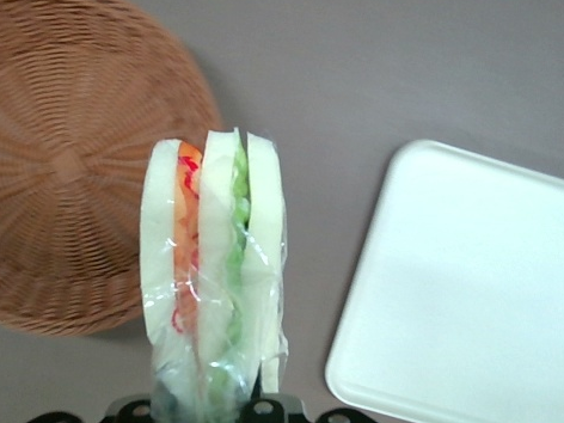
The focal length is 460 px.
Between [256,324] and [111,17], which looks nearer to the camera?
[256,324]

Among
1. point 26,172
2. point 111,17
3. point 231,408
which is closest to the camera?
point 231,408

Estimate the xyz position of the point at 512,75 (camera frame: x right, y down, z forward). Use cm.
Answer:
(21.3, -12.6, 43.6)

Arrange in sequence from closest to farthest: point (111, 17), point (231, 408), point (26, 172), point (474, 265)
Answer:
point (231, 408) < point (111, 17) < point (26, 172) < point (474, 265)

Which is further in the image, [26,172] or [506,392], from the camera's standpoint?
[506,392]

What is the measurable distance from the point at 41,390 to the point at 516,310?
1.579ft

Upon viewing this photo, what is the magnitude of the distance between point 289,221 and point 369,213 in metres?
0.077

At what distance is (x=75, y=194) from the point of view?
424mm

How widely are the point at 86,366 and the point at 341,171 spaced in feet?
1.043

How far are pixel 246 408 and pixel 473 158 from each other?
0.388 meters

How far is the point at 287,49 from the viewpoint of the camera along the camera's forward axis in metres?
0.429

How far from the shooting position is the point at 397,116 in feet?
1.435

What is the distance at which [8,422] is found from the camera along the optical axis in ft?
1.510

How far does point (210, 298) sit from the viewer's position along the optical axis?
127 millimetres

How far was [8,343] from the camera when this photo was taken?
0.451m

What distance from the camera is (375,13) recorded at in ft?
1.403

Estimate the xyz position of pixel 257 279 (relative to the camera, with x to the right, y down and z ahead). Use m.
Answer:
(-0.007, 0.019, 0.130)

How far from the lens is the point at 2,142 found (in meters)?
0.419

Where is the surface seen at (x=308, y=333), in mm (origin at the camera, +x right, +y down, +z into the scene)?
(26, 121, 458)

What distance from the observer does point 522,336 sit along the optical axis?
460 millimetres

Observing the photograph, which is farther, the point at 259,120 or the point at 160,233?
the point at 259,120

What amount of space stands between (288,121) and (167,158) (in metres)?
0.309

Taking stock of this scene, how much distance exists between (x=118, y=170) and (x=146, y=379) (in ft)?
0.691
